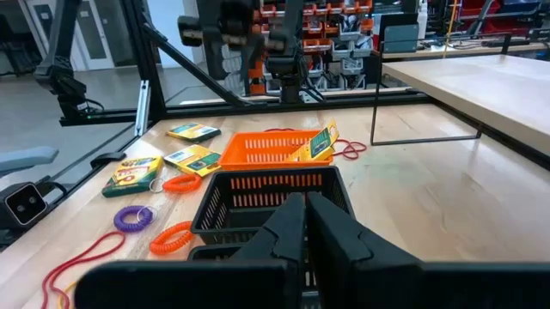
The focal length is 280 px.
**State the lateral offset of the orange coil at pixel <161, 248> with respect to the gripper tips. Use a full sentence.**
I need to move sideways to line up with the orange coil at pixel <161, 248>, and the move is 137 millimetres to the left.

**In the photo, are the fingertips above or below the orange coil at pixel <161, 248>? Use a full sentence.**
In the photo, the fingertips are above the orange coil at pixel <161, 248>.

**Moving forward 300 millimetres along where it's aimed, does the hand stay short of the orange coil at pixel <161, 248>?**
No

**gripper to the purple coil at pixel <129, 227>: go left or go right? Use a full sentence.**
To line up with the purple coil at pixel <129, 227>, the gripper must shift left.

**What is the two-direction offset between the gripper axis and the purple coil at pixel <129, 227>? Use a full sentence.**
The in-plane displacement from the gripper axis to the purple coil at pixel <129, 227> amounts to 194 millimetres to the left and 149 millimetres down.

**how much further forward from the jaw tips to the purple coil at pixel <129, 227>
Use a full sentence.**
The along-axis distance from the fingertips to the purple coil at pixel <129, 227> works out to 199 millimetres.

